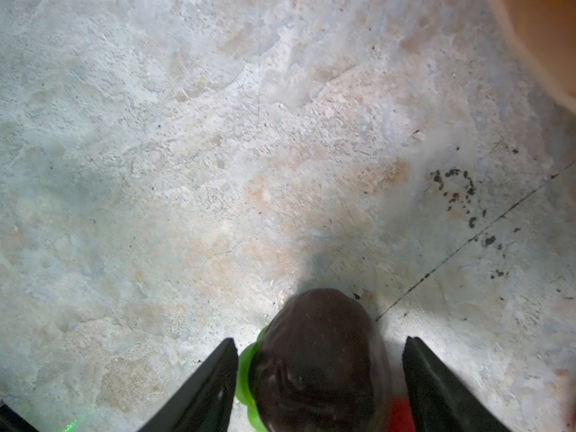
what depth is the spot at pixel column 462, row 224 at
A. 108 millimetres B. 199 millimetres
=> A. 108 millimetres
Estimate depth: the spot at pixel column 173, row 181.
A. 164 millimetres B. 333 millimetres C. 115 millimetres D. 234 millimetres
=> A. 164 millimetres
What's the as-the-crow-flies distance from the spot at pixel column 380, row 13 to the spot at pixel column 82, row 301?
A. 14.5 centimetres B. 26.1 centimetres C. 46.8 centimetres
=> B. 26.1 centimetres
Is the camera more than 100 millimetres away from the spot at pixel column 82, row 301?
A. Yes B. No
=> A. Yes
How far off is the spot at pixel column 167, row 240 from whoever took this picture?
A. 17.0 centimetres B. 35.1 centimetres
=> A. 17.0 centimetres
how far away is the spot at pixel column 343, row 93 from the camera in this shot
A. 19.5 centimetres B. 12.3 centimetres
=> B. 12.3 centimetres
